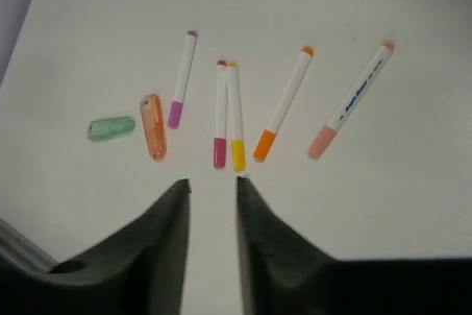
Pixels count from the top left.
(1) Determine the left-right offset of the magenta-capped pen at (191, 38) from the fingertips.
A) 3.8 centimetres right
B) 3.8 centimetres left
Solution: B
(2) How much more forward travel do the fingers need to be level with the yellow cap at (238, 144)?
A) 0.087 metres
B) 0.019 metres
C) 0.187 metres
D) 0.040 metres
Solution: C
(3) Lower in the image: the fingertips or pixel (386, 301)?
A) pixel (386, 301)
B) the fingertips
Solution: A
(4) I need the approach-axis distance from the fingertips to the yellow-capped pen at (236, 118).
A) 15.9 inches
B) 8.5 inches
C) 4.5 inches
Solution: B
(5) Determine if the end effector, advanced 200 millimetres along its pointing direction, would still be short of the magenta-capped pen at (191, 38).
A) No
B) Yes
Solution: B
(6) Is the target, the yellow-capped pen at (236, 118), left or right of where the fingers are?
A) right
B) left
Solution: A
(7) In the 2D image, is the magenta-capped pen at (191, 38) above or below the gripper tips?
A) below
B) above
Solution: B
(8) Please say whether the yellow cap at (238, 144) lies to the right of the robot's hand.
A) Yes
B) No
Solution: A
